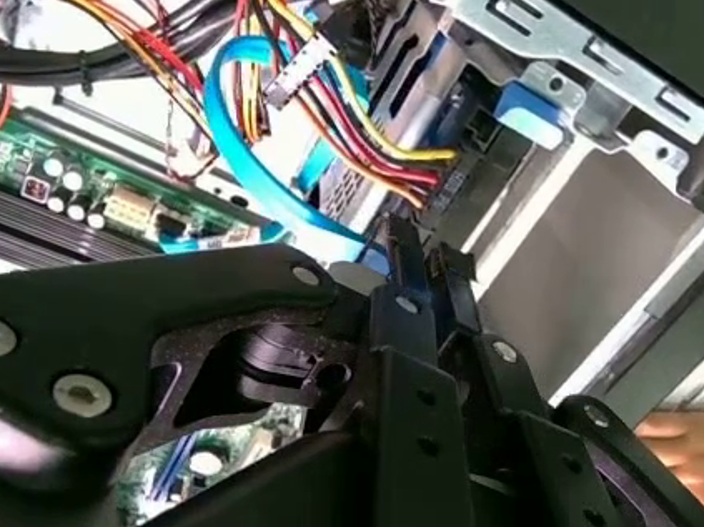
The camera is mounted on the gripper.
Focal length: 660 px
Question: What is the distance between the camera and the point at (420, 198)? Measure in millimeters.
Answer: 172 mm

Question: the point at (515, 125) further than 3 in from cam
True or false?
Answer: true

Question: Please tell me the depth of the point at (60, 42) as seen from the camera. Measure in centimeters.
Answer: 29.7 cm

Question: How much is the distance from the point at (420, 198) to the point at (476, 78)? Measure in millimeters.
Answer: 34 mm

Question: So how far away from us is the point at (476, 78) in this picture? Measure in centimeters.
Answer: 17.2 cm

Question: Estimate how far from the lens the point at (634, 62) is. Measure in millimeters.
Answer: 148 mm

